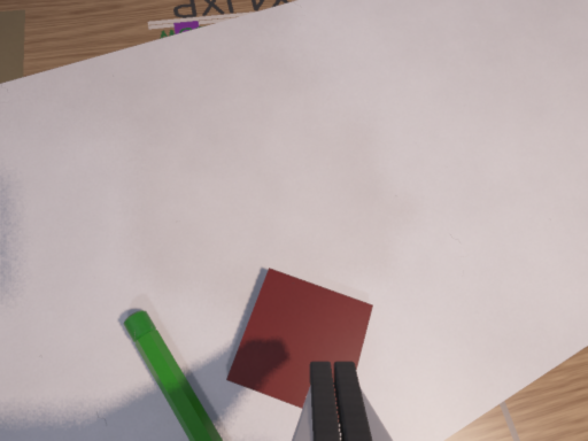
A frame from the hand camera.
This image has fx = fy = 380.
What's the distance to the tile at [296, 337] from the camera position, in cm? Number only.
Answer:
15.7
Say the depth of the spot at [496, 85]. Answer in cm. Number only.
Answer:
22.8
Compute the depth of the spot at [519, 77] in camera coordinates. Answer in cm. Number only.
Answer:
23.2
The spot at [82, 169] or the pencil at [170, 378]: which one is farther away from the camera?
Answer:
spot at [82, 169]
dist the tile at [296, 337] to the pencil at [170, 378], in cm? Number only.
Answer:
5.1
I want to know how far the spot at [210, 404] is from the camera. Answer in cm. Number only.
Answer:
15.1
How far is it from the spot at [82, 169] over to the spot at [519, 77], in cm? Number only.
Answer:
25.3
